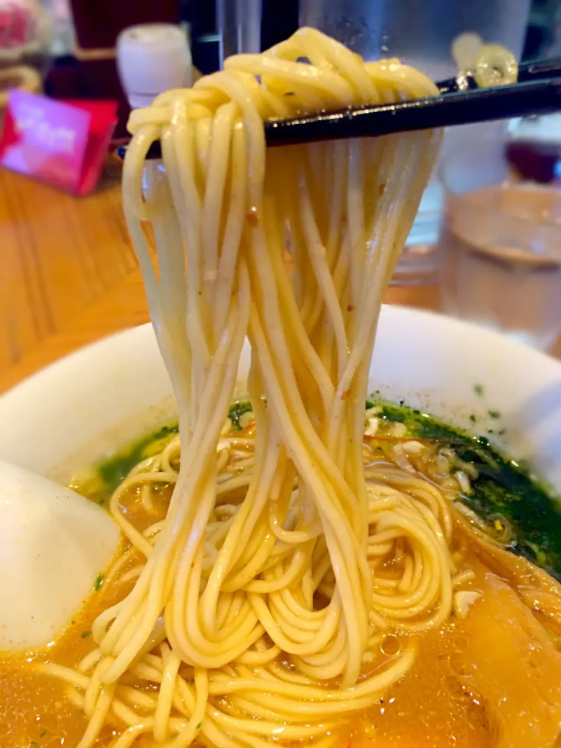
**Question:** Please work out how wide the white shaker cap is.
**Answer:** 5.4 cm

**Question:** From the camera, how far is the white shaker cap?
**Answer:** 59.4 cm

